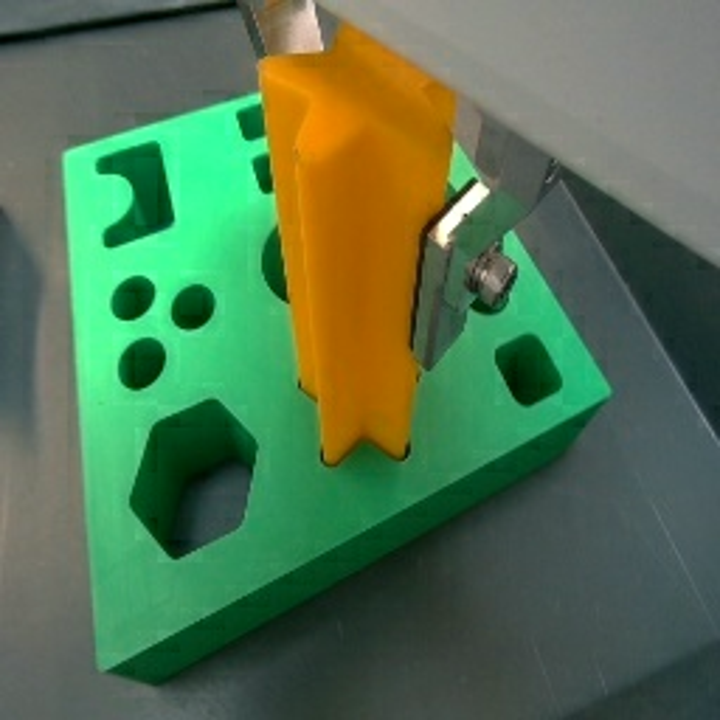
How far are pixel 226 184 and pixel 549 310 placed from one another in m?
0.186

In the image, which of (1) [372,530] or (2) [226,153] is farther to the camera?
(2) [226,153]

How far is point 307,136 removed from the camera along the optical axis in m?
0.107

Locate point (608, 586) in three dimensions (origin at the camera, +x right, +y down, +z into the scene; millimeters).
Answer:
(127, 84, 215)

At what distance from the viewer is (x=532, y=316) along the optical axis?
22.0 cm

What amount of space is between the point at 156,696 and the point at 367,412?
0.439 ft

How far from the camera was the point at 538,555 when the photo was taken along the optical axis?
0.220m

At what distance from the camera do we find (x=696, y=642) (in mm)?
205

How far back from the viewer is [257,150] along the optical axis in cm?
26.8

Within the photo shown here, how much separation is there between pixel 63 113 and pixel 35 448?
233 millimetres

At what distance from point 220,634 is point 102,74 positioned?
1.237 feet

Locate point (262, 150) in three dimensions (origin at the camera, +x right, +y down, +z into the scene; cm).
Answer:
(-5.4, -9.6, 26.8)

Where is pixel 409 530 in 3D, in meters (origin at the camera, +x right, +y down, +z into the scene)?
(0.027, 0.059, 0.204)

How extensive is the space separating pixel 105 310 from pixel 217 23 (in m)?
0.302

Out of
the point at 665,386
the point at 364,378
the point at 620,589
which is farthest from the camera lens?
the point at 665,386

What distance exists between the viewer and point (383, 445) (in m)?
0.186

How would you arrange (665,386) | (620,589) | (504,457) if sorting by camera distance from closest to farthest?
(504,457), (620,589), (665,386)

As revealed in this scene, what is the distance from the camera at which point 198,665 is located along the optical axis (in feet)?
0.649

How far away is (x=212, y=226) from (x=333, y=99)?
149 mm

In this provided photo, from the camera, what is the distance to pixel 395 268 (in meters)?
0.131

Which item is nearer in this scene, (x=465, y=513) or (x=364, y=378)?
(x=364, y=378)

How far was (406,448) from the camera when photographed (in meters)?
0.189

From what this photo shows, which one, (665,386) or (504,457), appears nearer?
(504,457)
